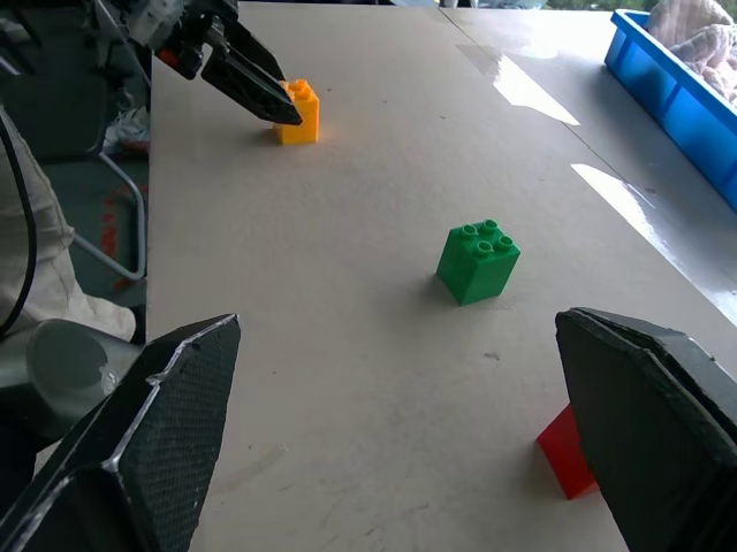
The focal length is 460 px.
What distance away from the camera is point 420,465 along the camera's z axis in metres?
0.198

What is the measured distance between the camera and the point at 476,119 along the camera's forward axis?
419 mm

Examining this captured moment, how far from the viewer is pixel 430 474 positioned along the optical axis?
196mm

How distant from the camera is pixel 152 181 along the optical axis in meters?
0.313

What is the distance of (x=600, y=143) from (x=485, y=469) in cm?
33.8

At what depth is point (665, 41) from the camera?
0.492 meters

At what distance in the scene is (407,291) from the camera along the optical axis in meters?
0.267

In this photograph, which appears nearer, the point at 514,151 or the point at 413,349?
the point at 413,349

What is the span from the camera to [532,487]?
0.643 ft

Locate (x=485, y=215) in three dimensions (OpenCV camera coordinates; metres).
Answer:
(0.084, -0.042, 0.322)

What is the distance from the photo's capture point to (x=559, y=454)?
0.199 metres

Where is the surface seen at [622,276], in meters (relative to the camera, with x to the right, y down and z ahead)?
(0.166, 0.001, 0.293)

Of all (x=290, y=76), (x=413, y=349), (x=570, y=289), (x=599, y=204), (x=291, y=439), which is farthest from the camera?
(x=290, y=76)

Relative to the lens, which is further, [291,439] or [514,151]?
[514,151]

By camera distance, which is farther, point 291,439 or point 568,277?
point 568,277

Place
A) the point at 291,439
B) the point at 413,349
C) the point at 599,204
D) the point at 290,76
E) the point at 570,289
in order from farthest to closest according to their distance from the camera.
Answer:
the point at 290,76
the point at 599,204
the point at 570,289
the point at 413,349
the point at 291,439

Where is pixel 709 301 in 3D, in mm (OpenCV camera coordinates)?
(218, 17, 287)

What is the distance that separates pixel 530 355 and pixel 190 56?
28.3cm

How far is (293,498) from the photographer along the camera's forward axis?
184mm

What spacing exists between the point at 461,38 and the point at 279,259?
43.4 cm

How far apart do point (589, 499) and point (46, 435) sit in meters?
0.343

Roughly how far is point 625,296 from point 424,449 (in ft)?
0.554

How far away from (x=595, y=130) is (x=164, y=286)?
0.402 metres
